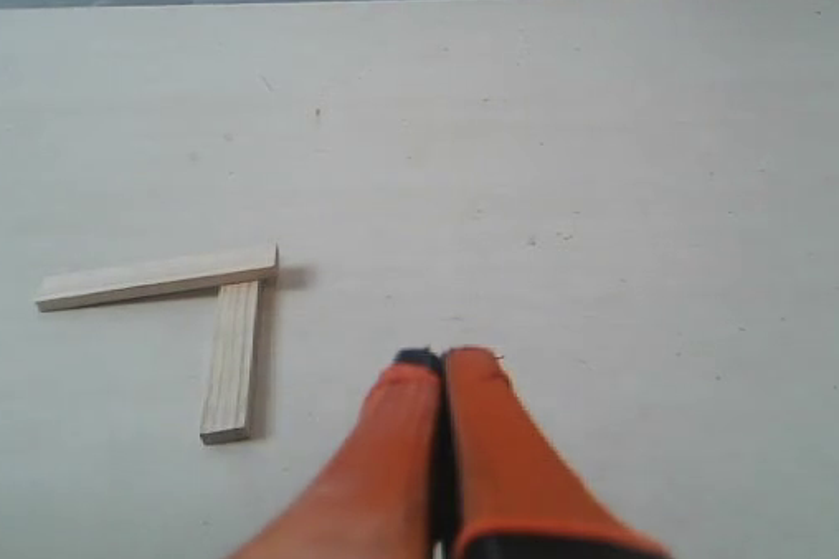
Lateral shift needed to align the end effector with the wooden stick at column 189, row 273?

Left: 12.0 centimeters

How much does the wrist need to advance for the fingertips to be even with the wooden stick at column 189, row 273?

24.9 centimeters

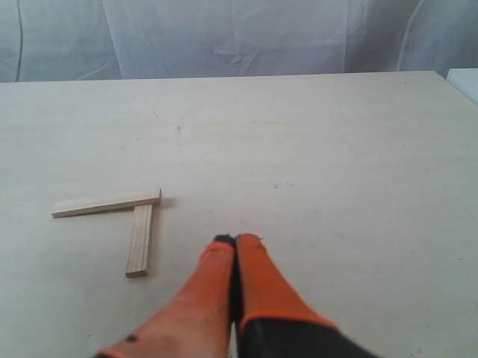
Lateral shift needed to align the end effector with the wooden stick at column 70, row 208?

Left: 17.3 centimeters

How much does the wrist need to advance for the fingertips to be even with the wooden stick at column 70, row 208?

25.0 centimeters

